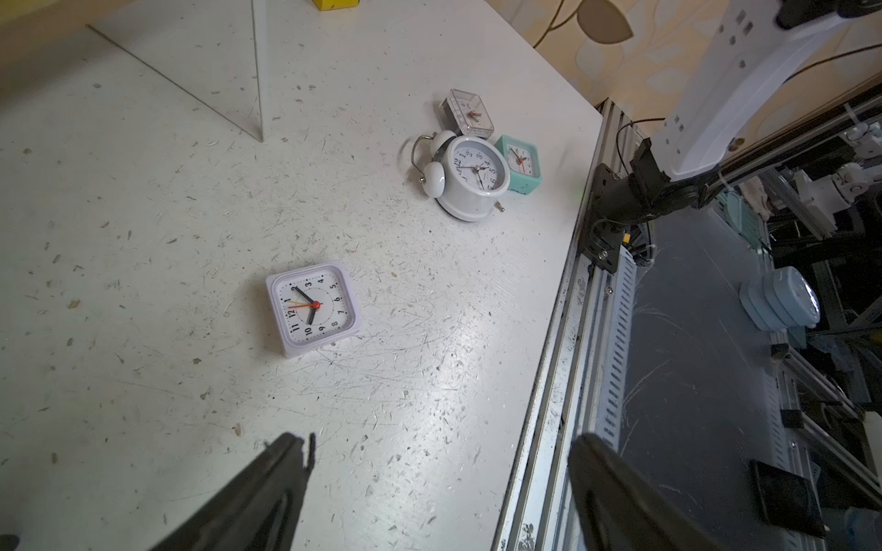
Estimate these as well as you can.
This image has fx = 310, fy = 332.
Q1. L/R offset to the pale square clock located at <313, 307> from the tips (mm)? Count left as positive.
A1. 98

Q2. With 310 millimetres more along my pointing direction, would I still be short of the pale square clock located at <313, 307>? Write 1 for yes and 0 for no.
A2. 0

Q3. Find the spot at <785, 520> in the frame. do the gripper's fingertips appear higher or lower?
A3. higher

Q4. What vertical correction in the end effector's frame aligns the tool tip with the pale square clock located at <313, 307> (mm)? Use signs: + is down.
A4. 42

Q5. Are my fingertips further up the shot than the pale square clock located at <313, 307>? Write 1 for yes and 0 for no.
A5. 0

